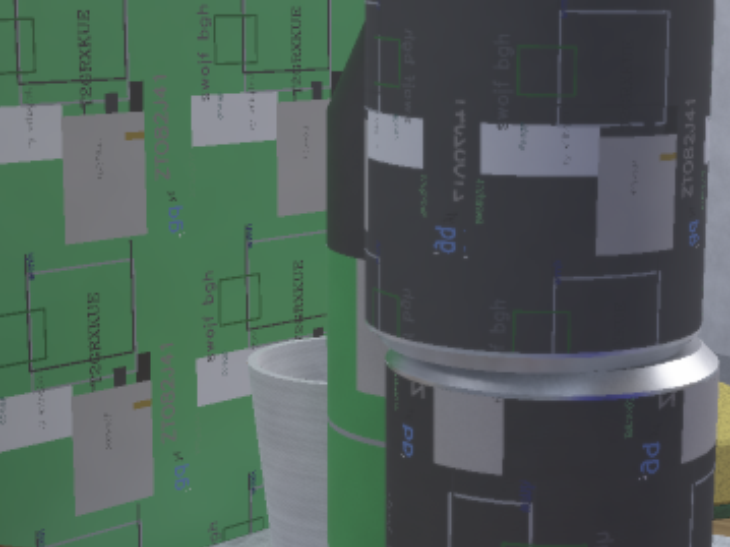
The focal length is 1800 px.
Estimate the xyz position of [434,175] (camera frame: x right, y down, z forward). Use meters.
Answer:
(0.014, -0.020, 0.361)

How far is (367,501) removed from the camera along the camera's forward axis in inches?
18.74

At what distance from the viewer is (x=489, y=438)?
14.48 inches

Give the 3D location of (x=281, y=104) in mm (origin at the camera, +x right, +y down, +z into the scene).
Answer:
(-32, -65, 703)

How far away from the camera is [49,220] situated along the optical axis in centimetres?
63.4

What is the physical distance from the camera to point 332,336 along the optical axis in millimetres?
484

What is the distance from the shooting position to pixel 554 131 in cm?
35.2

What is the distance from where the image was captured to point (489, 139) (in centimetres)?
35.4

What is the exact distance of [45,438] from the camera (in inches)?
25.36

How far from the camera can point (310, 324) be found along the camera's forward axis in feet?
2.389

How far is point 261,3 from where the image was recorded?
689 millimetres
